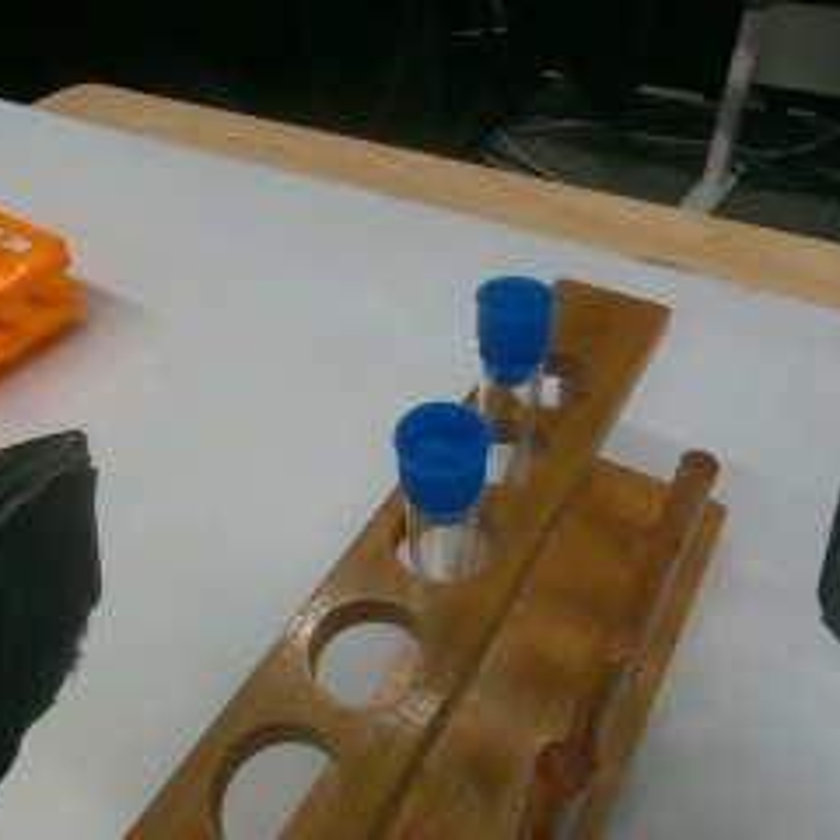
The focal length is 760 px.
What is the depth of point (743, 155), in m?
1.741
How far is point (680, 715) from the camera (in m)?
0.217
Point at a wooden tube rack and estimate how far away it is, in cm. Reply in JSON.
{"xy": [481, 750], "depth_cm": 19.9}
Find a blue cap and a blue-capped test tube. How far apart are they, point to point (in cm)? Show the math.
Blue cap: at (519, 299), depth ≈ 15.7 cm
Blue-capped test tube: at (439, 439), depth ≈ 13.3 cm
Gap across the image ≈ 3.4 cm
Depth gap = 15.7 − 13.3 = 2.4 cm
Total distance = √(gap across the image² + depth gap²) = √(3.4² + 2.4²) = 4.2 cm
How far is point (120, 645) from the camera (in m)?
0.245
